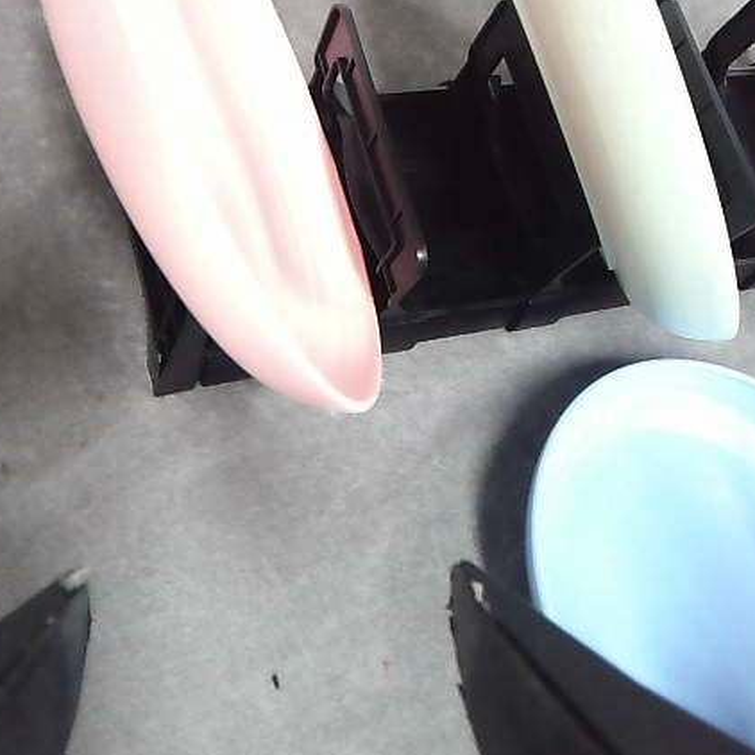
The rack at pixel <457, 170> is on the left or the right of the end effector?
Hmm, right.

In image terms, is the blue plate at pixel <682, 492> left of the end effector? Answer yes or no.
no

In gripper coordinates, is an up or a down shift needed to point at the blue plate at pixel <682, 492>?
It's down in the gripper's frame.

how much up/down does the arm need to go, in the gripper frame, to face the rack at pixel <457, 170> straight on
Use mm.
38 mm up relative to the gripper axis.

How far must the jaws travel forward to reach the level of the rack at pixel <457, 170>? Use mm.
The rack at pixel <457, 170>: 278 mm.

